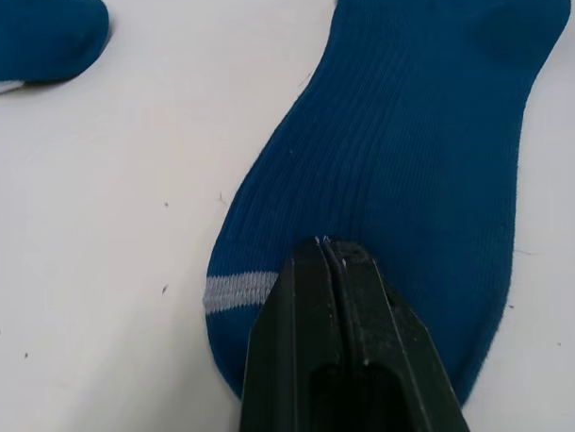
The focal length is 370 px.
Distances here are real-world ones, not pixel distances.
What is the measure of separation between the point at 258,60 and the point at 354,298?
111mm

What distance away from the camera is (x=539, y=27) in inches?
5.33

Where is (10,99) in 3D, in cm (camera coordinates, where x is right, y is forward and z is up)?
(-11.4, 15.2, 4.8)

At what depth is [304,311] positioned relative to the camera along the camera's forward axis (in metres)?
0.063

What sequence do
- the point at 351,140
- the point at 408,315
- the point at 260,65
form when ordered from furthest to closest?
the point at 260,65, the point at 351,140, the point at 408,315

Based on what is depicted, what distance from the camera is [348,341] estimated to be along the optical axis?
61mm

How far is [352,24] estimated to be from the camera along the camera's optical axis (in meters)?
0.148

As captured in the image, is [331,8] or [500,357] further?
[331,8]

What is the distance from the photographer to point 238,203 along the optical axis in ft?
0.344

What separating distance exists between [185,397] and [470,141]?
0.106 m

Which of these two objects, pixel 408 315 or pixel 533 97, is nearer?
pixel 408 315

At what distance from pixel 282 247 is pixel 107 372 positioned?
52 millimetres

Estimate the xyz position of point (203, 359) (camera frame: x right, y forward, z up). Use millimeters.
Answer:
(-20, 88, -34)

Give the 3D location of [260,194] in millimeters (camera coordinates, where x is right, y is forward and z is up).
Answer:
(-8, 105, 6)

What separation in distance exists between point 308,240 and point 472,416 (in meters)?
0.052

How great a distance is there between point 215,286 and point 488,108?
10.3 cm

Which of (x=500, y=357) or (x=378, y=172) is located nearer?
(x=500, y=357)

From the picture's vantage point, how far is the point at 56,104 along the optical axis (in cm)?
14.9

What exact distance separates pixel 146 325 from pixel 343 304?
0.055 m

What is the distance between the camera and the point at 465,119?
119 mm

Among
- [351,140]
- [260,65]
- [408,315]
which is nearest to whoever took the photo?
[408,315]

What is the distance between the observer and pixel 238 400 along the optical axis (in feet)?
0.274

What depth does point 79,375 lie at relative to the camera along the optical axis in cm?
9.1
